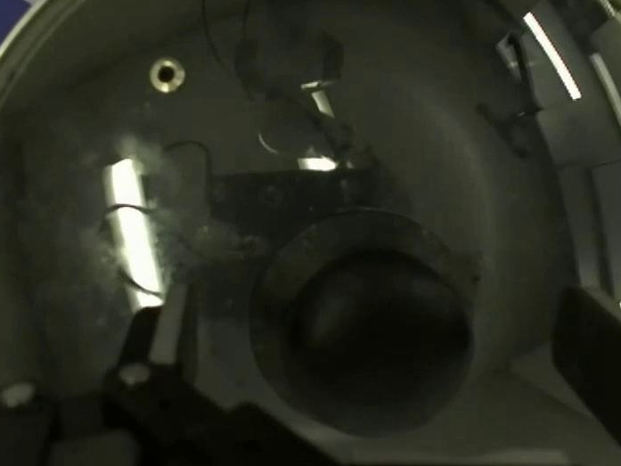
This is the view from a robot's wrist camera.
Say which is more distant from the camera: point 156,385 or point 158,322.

point 158,322

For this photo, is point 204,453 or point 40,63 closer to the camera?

point 204,453

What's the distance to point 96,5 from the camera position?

approximately 0.19 m

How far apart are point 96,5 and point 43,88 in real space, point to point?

approximately 0.03 m

